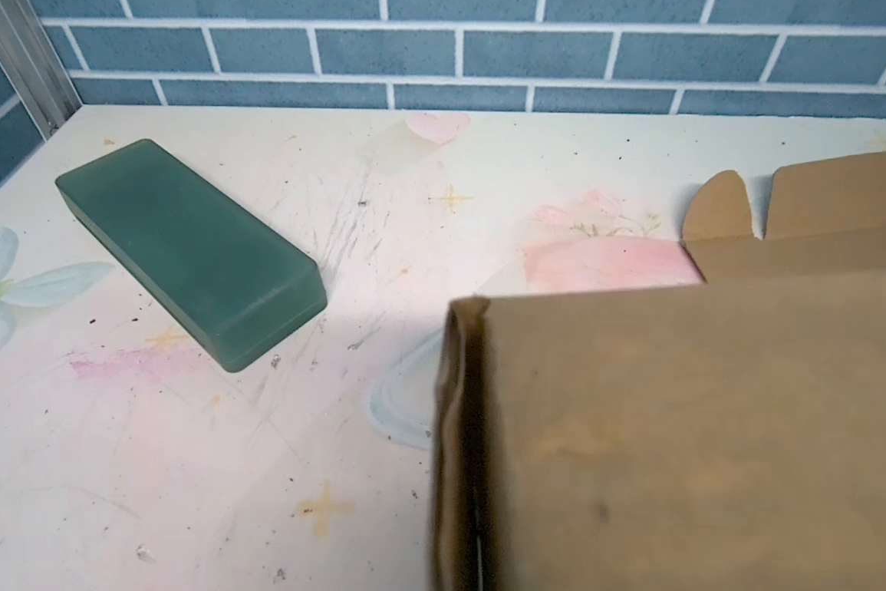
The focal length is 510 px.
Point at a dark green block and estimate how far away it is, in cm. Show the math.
Position in the image: (230, 278)
Edges: (146, 286), (233, 201)
Span in pixels = sqrt((233 - 146)^2 + (286 - 201)^2) = 122 px
Physical span ≈ 7.1 cm
Depth = focal length * physical span / span in pixels = 510 * 7.1 / 122 = 29.7 cm
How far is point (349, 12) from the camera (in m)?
0.424
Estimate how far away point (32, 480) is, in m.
0.238
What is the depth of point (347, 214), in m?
0.351
